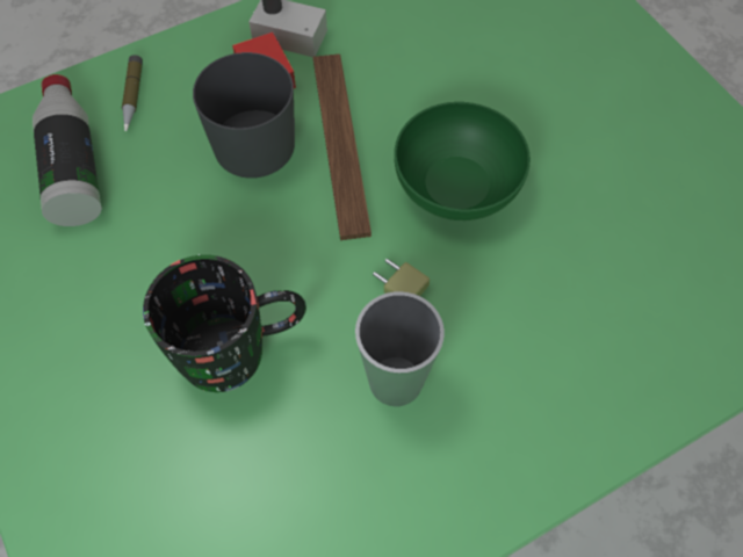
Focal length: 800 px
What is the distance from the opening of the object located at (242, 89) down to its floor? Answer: About 3.2 inches
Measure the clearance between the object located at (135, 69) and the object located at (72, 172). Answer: About 1.4 inches
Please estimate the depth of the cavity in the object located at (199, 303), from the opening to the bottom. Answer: About 3.9 inches
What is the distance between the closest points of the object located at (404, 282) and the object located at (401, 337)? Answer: About 1.8 inches
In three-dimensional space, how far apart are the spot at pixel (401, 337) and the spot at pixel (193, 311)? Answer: About 7.6 inches
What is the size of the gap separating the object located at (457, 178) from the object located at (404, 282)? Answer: About 2.1 inches
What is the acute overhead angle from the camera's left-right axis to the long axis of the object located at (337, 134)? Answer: About 82°
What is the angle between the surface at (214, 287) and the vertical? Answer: About 4°
